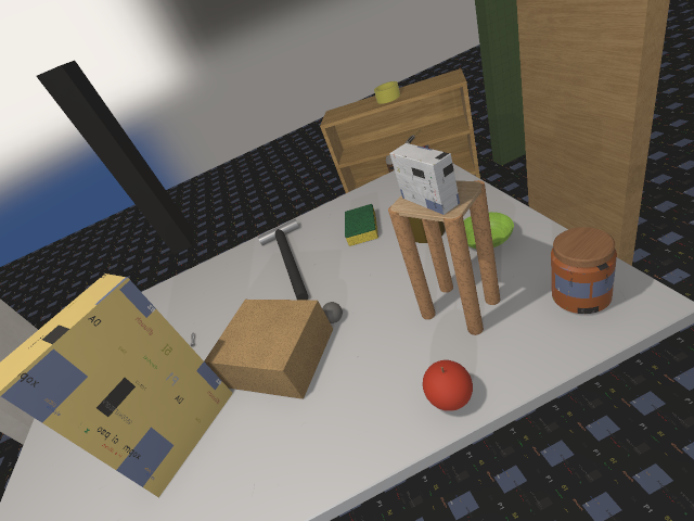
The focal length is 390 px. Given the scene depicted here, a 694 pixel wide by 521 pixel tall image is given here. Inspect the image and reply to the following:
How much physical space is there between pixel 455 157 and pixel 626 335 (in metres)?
1.39

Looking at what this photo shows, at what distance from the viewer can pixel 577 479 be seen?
120.3 cm

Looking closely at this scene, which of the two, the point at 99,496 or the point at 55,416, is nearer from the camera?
the point at 55,416

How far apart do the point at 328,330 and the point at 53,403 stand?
1.310ft

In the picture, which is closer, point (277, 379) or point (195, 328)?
point (277, 379)

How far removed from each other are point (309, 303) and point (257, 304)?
0.365 ft

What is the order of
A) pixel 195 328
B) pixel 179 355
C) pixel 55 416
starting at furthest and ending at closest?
1. pixel 195 328
2. pixel 179 355
3. pixel 55 416

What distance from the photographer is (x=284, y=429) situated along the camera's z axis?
59.9 centimetres

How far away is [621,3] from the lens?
42.71 inches

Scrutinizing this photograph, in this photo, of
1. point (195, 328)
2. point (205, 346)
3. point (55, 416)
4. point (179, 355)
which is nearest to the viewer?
point (55, 416)

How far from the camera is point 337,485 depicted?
0.51 metres

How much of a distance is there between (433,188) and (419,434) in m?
0.33

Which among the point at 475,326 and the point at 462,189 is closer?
the point at 462,189

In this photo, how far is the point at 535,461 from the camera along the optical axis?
1.27m

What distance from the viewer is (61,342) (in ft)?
1.51

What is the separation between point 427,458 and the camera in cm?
50.5

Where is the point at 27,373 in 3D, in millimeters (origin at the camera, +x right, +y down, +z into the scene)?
(-355, 126, 435)

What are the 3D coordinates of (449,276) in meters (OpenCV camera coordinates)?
(0.179, 0.027, 0.683)

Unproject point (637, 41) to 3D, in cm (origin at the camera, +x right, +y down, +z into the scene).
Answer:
(81.1, -61.1, 109.4)

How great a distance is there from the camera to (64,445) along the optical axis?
28.63 inches

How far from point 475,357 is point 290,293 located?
41.9 centimetres

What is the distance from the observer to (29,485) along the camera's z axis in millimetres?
681

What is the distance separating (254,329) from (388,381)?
0.24 m
